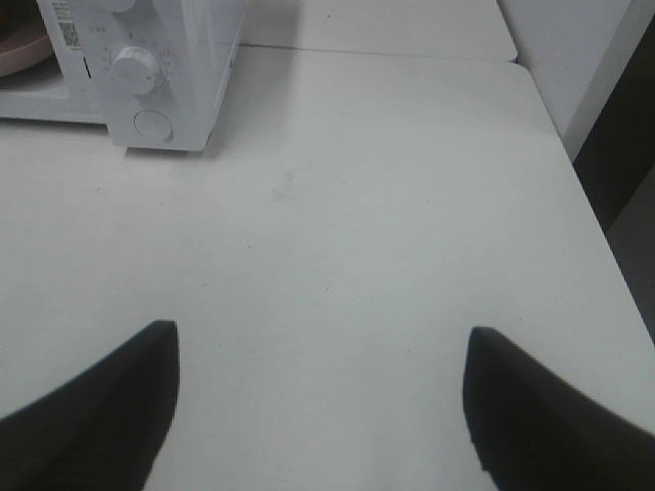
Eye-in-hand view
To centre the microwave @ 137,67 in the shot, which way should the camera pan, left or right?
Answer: left
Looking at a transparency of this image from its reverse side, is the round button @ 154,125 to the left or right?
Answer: right
